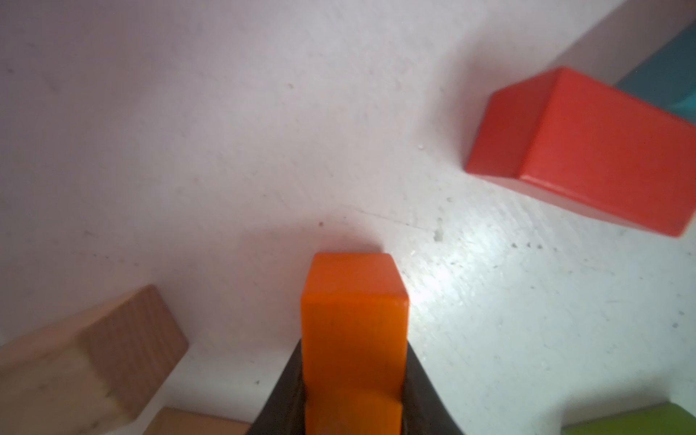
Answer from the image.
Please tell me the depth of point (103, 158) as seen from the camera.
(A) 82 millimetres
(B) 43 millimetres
A

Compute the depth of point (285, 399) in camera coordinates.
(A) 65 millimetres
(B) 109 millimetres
A

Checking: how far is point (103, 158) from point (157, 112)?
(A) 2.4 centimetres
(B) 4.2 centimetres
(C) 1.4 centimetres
A

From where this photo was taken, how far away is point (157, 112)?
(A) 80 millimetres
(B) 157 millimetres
A

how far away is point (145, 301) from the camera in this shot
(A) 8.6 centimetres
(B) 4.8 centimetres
A

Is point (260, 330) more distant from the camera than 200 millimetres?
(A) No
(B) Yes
A

